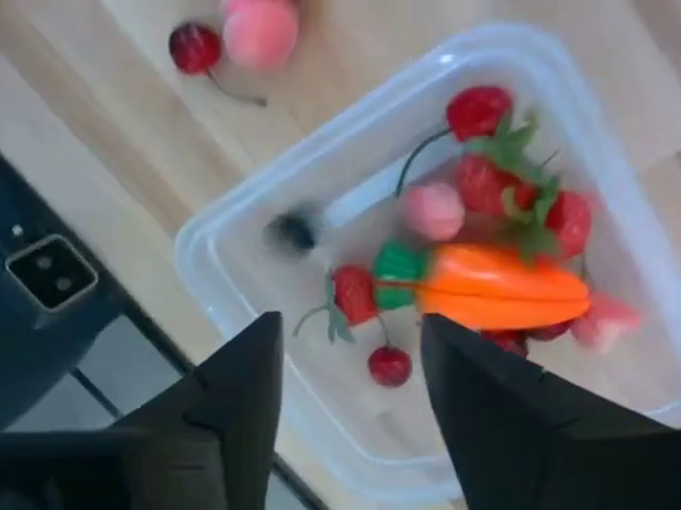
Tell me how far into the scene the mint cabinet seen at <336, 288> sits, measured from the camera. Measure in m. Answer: I don't see the mint cabinet anywhere in the frame.
